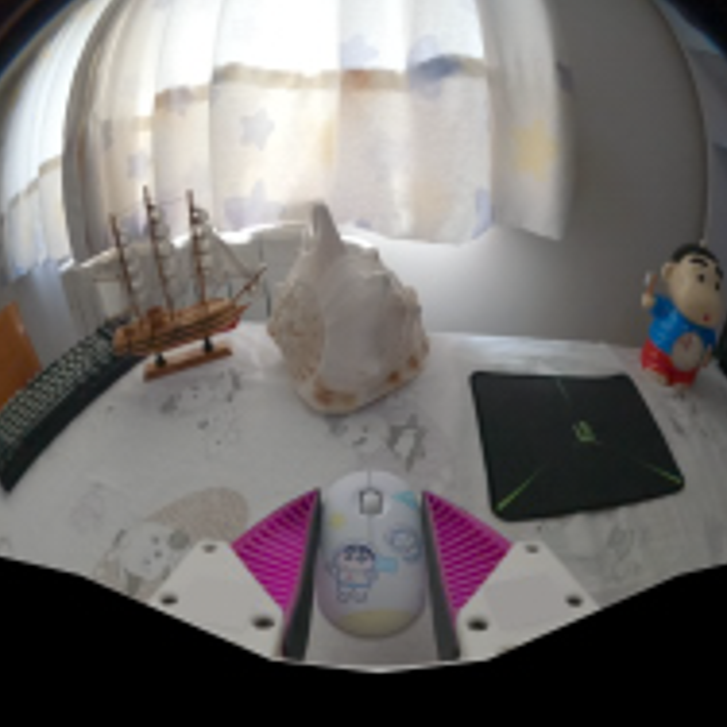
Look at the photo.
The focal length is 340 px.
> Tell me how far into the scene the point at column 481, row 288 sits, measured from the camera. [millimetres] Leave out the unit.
674
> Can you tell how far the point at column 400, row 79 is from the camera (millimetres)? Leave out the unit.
394
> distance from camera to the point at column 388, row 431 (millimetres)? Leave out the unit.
325
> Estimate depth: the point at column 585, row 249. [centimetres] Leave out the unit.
57.2
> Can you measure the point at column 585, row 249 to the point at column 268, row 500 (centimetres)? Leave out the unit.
72.5
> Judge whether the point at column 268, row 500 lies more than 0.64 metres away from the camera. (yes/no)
No
